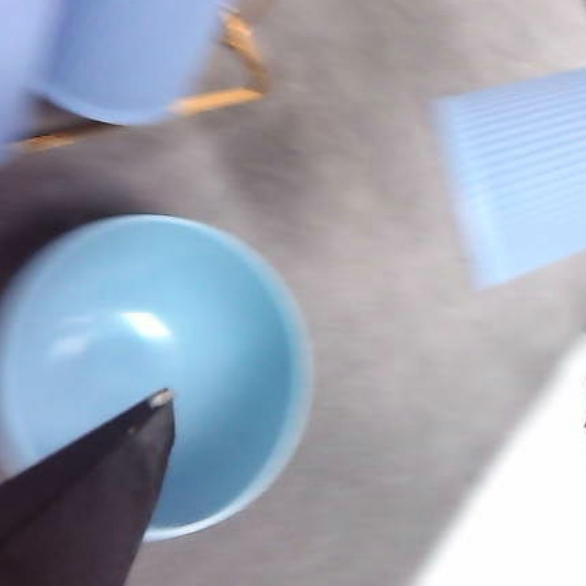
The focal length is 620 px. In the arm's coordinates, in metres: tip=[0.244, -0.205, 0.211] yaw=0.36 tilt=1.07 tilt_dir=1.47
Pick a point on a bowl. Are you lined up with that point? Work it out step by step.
Bowl: pixel (139, 368)
Spot straight below the gripper: (85, 530)
Error right in the image: about 0.001 m
Error up in the image: about 0.064 m
Image right, in the arm's axes = (cos(yaw), sin(yaw)) = (cos(0.36), sin(0.36)) = (0.936, 0.352)
Image up, in the arm's axes = (-sin(yaw), cos(yaw)) = (-0.352, 0.936)
Move = error right * image right + error up * image up = 0.001 * (0.936, 0.352) + 0.064 * (-0.352, 0.936) = (-0.022, 0.060) m
Target = tip + move = (0.244, -0.205) + (-0.022, 0.060) = (0.222, -0.145) m
Length of the move = sqrt((-0.022)^2 + 0.060^2) = 0.064 m
Lined up (within 0.02 m)? 0.064 >= 0.02, so no
